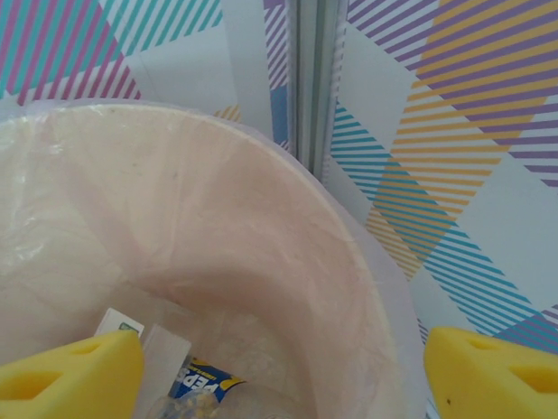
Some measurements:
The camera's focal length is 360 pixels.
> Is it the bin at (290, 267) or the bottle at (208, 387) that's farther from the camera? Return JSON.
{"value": "bottle"}
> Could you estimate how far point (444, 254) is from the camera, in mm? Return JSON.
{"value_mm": 323}
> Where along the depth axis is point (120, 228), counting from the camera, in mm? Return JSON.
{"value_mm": 264}
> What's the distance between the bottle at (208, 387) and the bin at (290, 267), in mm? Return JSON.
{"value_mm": 136}
